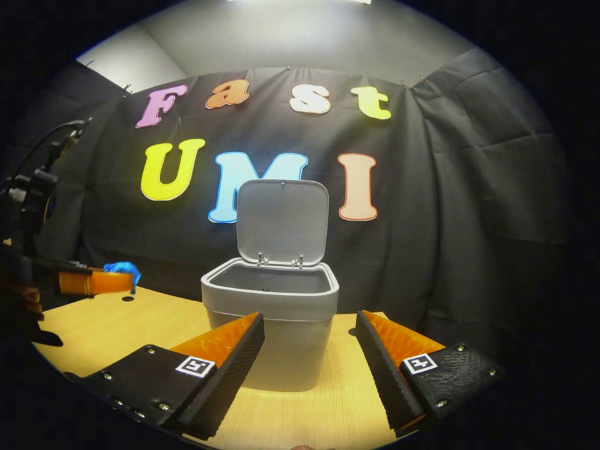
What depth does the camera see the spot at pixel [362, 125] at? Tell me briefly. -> Close to 0.724 m.
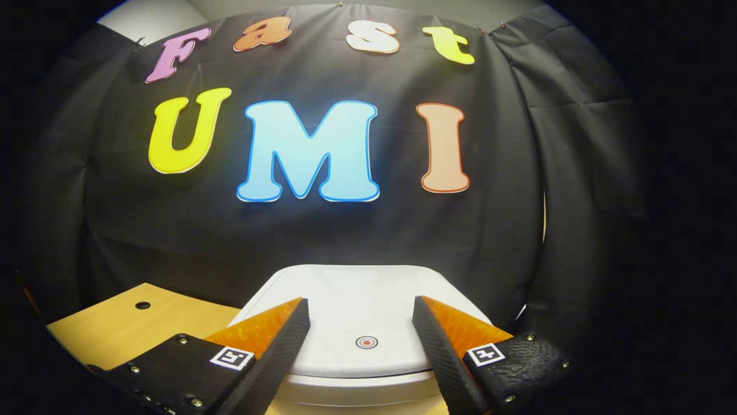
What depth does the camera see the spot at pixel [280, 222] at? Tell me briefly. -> Close to 0.501 m.
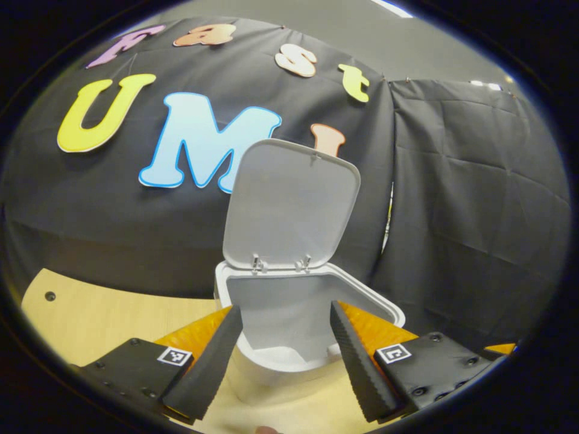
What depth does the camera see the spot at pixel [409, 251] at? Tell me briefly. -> Close to 0.692 m.
